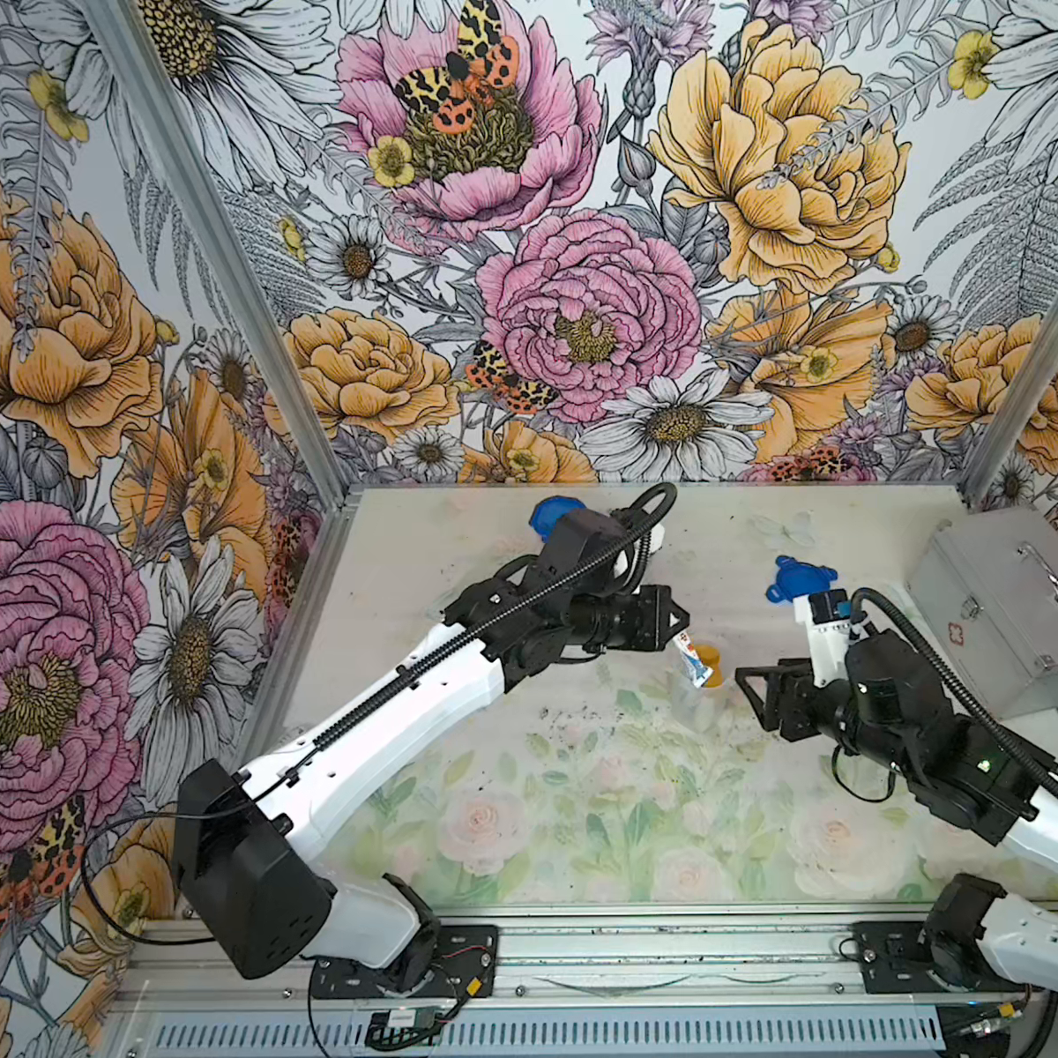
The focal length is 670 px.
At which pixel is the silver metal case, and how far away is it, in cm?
(1013, 582), 93.5 cm
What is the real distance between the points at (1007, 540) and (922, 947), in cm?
54.0
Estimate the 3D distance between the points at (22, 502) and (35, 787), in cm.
27.1
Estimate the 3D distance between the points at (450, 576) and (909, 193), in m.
0.872
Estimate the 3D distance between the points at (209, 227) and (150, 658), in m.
0.556
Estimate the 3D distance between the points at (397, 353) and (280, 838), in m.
0.835
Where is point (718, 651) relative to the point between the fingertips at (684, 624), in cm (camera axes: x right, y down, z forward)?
5.4, 5.0, 12.6
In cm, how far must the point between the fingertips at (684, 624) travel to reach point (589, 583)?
19.4
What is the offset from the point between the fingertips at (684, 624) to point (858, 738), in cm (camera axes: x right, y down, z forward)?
14.5, 8.7, -14.3
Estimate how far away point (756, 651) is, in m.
1.016
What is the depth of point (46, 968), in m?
0.649
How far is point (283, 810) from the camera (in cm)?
41.7
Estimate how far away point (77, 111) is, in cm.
68.7
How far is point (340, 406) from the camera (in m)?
1.139
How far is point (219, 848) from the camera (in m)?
0.457
